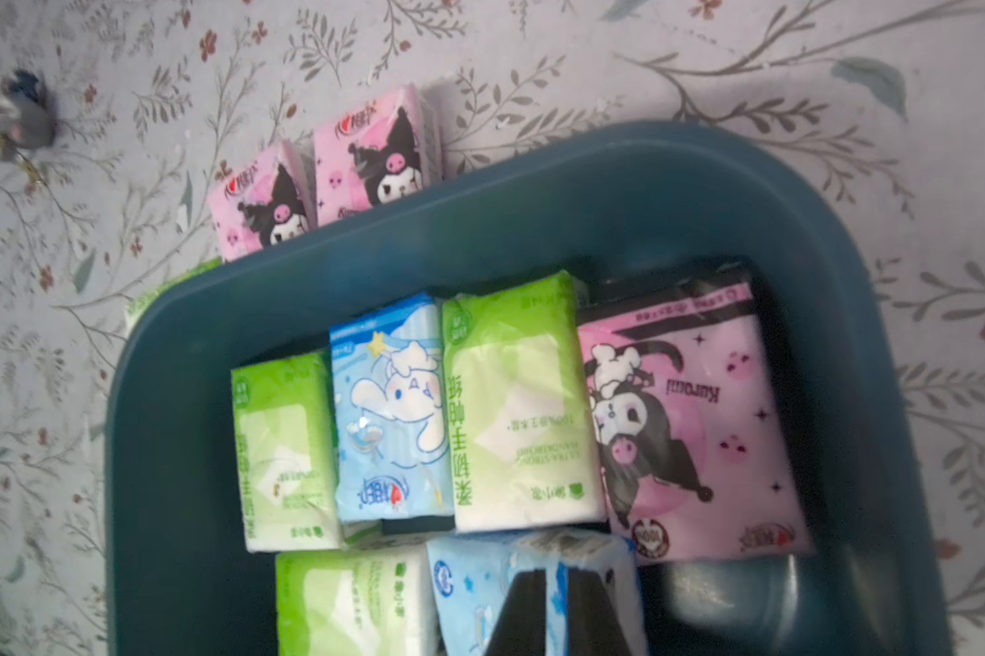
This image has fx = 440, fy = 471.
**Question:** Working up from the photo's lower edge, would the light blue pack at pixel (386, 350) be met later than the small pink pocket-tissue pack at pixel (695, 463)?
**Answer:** yes

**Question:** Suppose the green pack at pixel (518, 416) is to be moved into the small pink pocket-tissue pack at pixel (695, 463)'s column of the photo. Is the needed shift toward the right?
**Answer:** yes

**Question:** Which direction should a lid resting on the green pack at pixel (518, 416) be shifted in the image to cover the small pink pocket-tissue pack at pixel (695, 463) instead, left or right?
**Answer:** right

